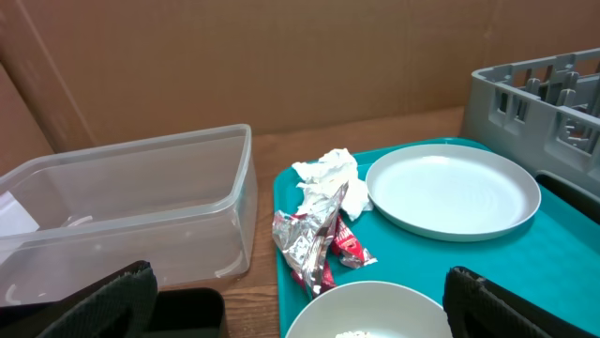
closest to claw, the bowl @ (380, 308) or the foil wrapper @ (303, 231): bowl
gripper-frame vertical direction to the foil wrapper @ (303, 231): down
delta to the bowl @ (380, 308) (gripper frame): right: 0.060 m / down: 0.119 m / forward: 0.087 m
